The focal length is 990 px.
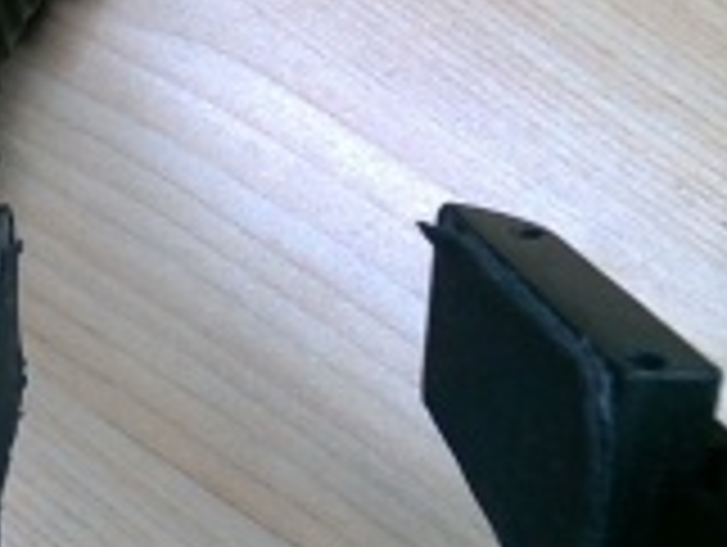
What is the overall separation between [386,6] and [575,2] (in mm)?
40

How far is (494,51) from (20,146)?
101 mm

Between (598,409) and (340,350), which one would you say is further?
(340,350)

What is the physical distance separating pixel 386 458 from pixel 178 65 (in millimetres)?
88

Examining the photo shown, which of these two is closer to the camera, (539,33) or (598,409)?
(598,409)

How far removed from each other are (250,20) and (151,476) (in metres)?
0.096

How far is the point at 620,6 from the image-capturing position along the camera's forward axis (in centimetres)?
22.2

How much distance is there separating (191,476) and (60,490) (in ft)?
0.079

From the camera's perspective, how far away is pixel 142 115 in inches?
7.70

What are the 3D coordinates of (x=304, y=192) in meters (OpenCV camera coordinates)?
(-0.012, -0.016, 0.198)

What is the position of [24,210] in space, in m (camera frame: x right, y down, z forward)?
(-0.067, -0.012, 0.186)

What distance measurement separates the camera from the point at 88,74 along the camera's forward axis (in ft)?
0.641

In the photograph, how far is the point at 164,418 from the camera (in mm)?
182

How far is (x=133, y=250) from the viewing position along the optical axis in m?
0.189

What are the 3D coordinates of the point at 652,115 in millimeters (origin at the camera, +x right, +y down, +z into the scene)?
(57, -33, 217)

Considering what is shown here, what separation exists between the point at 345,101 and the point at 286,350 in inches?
2.10

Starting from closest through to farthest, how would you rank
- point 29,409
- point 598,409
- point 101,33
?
point 598,409
point 29,409
point 101,33

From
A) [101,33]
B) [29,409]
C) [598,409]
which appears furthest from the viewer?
[101,33]

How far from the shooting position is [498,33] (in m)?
0.215

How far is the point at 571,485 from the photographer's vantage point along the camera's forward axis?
0.268ft

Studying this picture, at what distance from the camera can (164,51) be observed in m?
0.200

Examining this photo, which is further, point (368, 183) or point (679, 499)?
point (368, 183)

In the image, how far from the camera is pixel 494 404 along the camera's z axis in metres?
0.096
